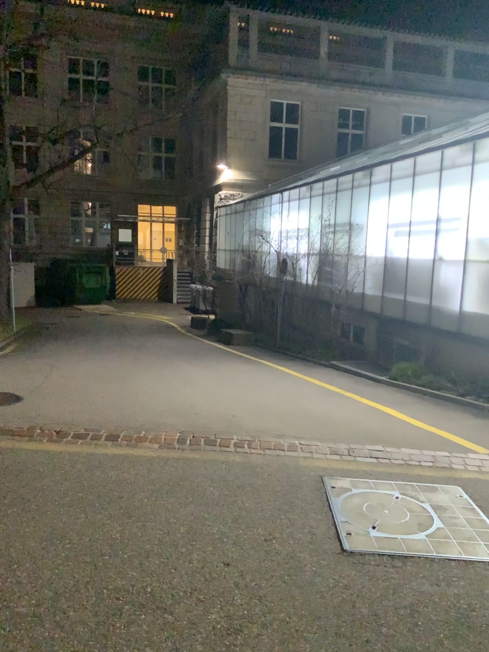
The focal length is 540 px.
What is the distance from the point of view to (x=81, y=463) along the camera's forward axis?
424 centimetres

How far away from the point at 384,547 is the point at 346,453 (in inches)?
60.4

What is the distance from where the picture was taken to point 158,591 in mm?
2723

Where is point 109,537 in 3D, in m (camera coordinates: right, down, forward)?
(-0.79, 1.29, 3.20)

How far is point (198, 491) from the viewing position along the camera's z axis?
3.90m

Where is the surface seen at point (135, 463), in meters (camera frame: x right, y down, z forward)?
(-0.87, 1.15, 4.32)

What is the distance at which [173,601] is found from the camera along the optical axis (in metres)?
2.65

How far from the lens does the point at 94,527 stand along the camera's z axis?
330 centimetres

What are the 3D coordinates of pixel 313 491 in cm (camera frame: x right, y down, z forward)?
(52, 128, 400)

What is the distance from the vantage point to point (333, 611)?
265 centimetres

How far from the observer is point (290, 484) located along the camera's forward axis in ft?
13.5

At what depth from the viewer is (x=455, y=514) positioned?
12.3ft

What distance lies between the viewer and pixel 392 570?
9.90 feet

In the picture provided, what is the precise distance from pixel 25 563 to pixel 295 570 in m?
1.45
